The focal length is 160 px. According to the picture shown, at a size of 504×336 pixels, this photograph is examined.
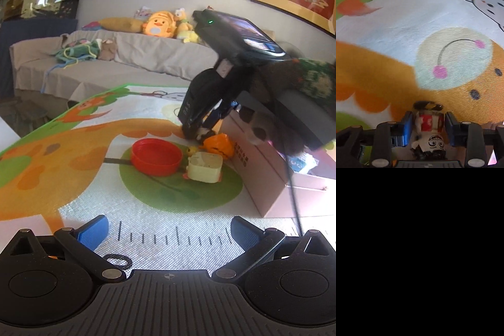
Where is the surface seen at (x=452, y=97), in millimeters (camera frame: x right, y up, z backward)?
(39, -16, -191)

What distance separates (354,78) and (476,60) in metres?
0.166

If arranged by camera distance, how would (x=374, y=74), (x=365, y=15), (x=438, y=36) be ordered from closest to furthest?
1. (x=374, y=74)
2. (x=438, y=36)
3. (x=365, y=15)

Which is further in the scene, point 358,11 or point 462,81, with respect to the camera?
point 358,11

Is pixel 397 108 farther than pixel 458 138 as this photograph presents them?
Yes

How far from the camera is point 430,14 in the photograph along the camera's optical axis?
0.255m

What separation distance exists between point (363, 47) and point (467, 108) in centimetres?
15.3

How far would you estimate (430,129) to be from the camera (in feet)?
0.427

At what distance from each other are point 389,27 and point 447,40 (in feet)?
0.286

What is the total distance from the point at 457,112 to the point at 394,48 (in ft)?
0.365

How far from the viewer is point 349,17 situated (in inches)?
10.29

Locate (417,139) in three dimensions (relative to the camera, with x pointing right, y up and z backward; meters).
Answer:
(-0.002, -0.045, -0.127)

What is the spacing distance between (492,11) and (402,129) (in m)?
0.382

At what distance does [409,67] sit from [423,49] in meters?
0.035

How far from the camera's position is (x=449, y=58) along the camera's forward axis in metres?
0.214

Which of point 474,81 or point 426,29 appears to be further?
point 426,29

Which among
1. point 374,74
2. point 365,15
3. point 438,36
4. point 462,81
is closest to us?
point 374,74

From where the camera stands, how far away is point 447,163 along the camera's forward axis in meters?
0.057

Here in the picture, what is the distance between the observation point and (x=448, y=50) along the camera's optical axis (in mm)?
219

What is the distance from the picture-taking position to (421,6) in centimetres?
26.9

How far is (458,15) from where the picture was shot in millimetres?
273

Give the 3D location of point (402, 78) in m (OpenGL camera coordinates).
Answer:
(-0.021, 0.006, -0.187)

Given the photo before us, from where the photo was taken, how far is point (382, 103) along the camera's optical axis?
0.170m
